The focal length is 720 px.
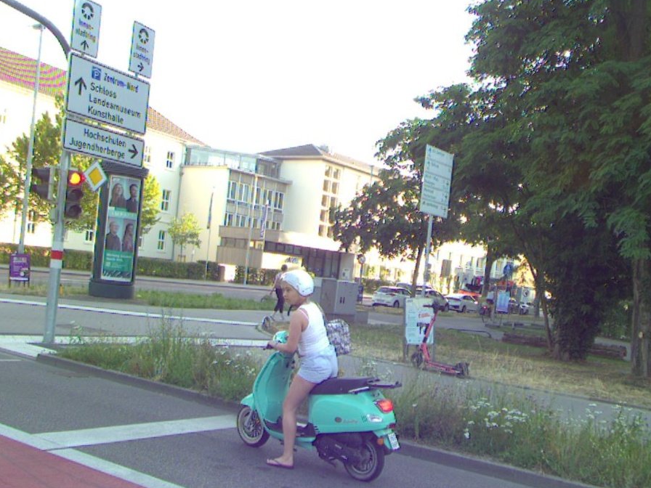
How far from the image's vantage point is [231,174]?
74.8 m

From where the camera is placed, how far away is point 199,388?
9456 mm

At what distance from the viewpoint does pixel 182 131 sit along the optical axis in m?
79.3

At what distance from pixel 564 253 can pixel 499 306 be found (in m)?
13.4

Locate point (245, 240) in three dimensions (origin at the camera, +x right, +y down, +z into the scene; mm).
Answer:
(-7425, -234, 66206)

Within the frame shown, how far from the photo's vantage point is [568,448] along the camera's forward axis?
7.42 m

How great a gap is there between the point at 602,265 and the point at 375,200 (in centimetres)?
1720

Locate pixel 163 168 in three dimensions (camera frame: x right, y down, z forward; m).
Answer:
(-16.85, -7.49, 74.70)

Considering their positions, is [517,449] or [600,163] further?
[600,163]

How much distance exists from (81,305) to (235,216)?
178 ft

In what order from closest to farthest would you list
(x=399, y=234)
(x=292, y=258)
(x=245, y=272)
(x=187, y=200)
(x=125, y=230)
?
(x=125, y=230)
(x=399, y=234)
(x=245, y=272)
(x=292, y=258)
(x=187, y=200)

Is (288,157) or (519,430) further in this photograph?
(288,157)

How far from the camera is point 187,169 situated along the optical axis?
7659 centimetres

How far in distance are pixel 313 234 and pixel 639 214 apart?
65088 mm

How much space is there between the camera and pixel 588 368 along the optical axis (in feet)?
59.4

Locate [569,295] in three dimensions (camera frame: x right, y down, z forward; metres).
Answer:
(6.85, 1.42, 20.25)

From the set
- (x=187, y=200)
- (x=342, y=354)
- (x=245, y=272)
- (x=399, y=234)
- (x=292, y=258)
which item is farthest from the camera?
(x=187, y=200)

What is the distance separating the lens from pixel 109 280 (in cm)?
2399

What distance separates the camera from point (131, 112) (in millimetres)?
13491

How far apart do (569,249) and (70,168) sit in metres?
37.1

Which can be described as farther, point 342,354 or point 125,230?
point 125,230

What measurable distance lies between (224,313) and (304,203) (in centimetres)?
5614

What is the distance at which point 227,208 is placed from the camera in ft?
245
